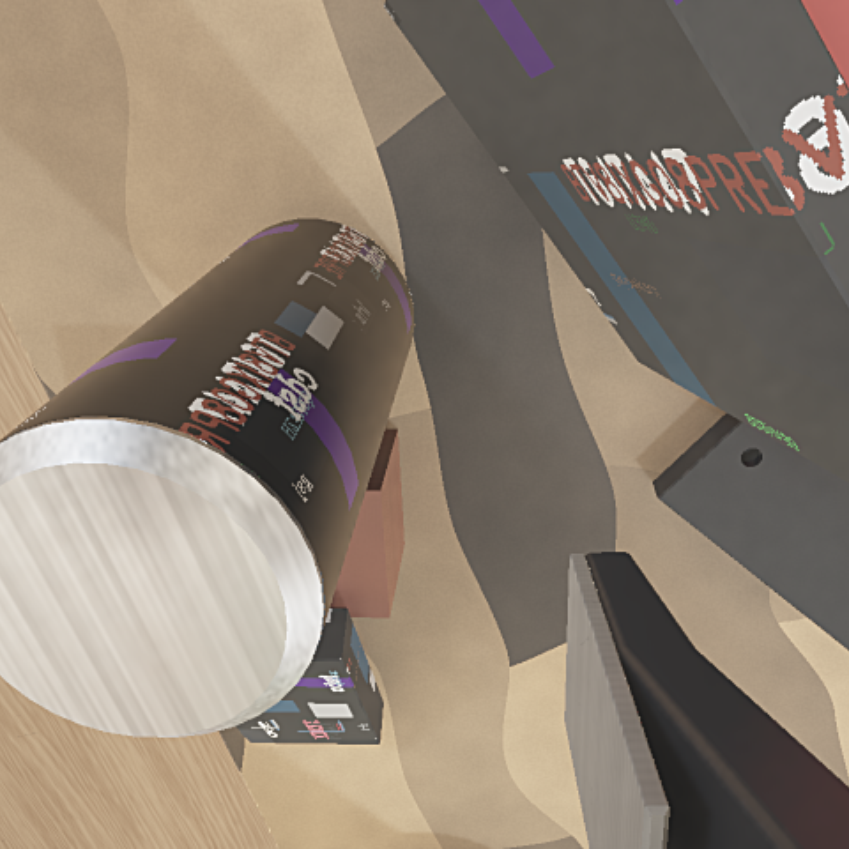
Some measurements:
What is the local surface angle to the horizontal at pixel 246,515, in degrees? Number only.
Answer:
45
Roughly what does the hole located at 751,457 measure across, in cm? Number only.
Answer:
0.6
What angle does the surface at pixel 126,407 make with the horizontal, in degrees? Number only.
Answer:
90
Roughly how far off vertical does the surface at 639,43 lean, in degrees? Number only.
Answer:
15
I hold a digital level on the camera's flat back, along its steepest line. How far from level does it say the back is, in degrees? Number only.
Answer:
25
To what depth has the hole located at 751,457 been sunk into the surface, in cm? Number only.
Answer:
0.3
